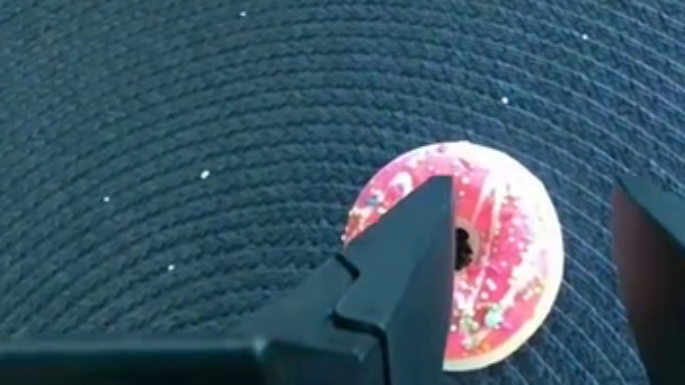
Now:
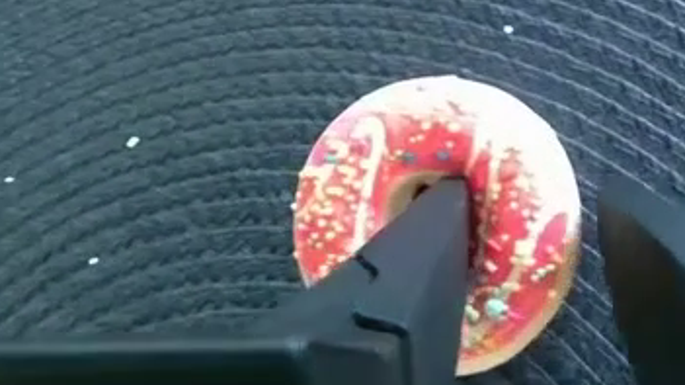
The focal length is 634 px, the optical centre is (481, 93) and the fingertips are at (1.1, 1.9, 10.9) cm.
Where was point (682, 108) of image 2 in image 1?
[637, 170]
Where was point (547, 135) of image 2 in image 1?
[537, 187]
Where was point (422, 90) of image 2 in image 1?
[442, 152]
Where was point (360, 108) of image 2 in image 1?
[395, 164]
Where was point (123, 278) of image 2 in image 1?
[194, 283]
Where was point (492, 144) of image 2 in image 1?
[495, 192]
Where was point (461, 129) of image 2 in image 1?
[471, 182]
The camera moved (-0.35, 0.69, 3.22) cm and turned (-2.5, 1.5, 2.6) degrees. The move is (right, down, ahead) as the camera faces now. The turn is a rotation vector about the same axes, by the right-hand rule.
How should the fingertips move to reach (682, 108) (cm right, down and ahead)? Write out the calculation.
In image 1: (637, 170)
Lens distortion: small
With the camera's turn undone = (637, 170) rotated by (2.5, -1.5, -2.6) degrees = (622, 135)
Parallax in x = 622 − 682 = -60 px
Pixels from centre = 622 − 481 = 141 px
Depth = (focal length × move right − pixels from centre × move ahead) ÷ parallax = (634 × (-0.35) − 141 × 3.22) ÷ (-60) = (-221.9 − 454.02) ÷ (-60) = -675.92 ÷ (-60) = 11.3 cm
Right of the camera = (x − centre x) × depth ÷ focal length = (682 − 481) × 11.3 ÷ 634 = 3.6 cm
Down from the camera = (y − centre y) × depth ÷ focal length = (108 − 93) × 11.3 ÷ 634 = 0.3 cm
Offset = (right, down, depth) − fingertips = (3.6, 0.3, 11.3) − (1.1, 1.9, 10.9) = (2.5, -1.6, 0.4) cm
Would the fingertips close on that exact spot? maybe
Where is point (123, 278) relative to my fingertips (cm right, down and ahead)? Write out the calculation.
In image 1: (194, 283)
Lens distortion: small
With the camera's turn undone = (194, 283) rotated by (2.5, -1.5, -2.6) degrees = (186, 268)
Parallax in x = 186 − 123 = 63 px
Pixels from centre = 186 − 481 = -295 px
Depth = (focal length × move right − pixels from centre × move ahead) ÷ parallax = (634 × (-0.35) − (-295) × 3.22) ÷ 63 = (-221.9 − (-949.9)) ÷ 63 = 728 ÷ 63 = 11.6 cm
Right of the camera = (x − centre x) × depth ÷ focal length = (123 − 481) × 11.6 ÷ 634 = -6.6 cm
Down from the camera = (y − centre y) × depth ÷ focal length = (278 − 93) × 11.6 ÷ 634 = 3.4 cm
Offset = (right, down, depth) − fingertips = (-6.6, 3.4, 11.6) − (1.1, 1.9, 10.9) = (-7.7, 1.5, 0.7) cm
Would the fingertips close on that exact spot? no
